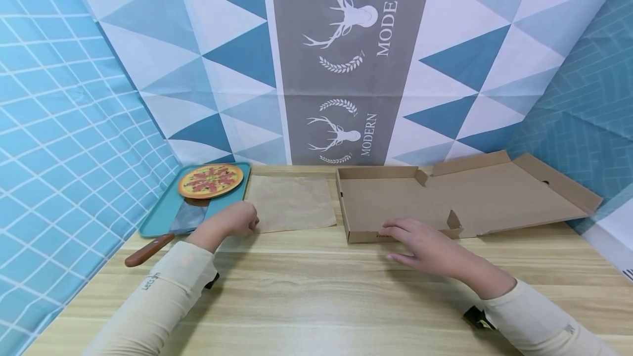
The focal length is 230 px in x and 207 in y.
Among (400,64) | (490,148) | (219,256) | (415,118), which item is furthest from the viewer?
(490,148)

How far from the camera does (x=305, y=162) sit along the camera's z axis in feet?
2.463

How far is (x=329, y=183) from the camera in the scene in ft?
2.169

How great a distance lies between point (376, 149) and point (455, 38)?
336 mm

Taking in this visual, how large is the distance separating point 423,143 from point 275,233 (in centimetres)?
50.1

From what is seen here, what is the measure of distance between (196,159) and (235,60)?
378 millimetres

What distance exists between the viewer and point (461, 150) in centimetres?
68.6

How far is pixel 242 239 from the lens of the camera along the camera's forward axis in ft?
1.655

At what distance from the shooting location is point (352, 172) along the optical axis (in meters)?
0.649

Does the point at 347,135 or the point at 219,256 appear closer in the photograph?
the point at 219,256

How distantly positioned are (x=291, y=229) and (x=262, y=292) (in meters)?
0.159

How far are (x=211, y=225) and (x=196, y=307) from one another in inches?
6.22

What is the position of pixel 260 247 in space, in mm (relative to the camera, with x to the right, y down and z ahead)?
(-132, 165, 490)

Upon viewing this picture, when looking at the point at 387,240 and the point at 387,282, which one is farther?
the point at 387,240

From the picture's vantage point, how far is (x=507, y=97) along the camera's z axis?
1.856 ft

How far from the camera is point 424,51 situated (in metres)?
0.507

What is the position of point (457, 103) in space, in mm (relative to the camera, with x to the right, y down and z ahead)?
(347, -209, 586)

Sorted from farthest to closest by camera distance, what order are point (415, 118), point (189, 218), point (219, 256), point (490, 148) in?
point (189, 218) > point (490, 148) > point (415, 118) > point (219, 256)

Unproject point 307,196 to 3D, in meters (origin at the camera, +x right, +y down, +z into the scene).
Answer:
(-0.040, 0.055, 0.619)

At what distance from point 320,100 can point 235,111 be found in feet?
0.774

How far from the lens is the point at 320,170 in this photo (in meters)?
0.727

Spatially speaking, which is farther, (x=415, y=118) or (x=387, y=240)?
(x=415, y=118)

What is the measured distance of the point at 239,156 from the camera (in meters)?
0.735
